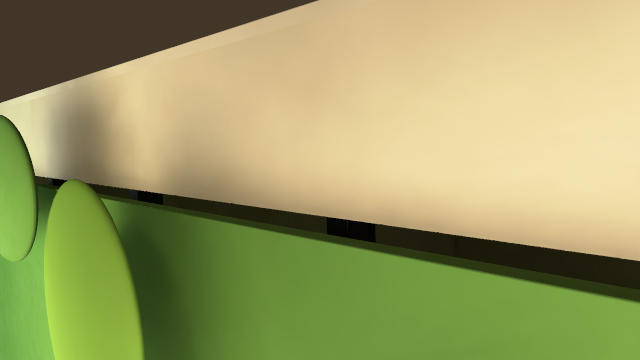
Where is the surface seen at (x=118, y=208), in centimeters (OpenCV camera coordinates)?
(-39.0, 5.5, 109.2)

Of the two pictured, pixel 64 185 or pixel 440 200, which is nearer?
pixel 440 200

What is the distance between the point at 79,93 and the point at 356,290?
1.127 metres

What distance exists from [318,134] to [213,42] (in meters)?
0.295

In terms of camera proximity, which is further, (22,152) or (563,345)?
(22,152)

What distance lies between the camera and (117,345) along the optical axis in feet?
2.468

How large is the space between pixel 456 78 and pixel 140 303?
0.758 m

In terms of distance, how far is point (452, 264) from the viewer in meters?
0.486

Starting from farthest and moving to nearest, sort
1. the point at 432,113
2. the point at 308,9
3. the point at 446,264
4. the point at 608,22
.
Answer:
the point at 308,9 → the point at 432,113 → the point at 446,264 → the point at 608,22

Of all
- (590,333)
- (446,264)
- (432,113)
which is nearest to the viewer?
(590,333)

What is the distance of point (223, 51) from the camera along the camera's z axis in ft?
2.871

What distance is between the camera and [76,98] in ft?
4.786

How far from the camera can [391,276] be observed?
53.8 centimetres

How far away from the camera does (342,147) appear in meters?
0.681

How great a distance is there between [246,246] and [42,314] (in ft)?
3.957

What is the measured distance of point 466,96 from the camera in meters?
0.538

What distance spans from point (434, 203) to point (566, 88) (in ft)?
0.574

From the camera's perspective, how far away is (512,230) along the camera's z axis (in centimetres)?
51.3

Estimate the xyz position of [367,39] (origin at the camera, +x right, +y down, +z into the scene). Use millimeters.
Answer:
(53, -158, 633)

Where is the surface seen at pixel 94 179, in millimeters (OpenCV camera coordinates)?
(-561, -1, 1404)

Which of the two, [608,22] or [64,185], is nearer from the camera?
[608,22]

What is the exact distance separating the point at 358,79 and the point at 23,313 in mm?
1682

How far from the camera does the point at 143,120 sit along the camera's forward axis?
1137mm
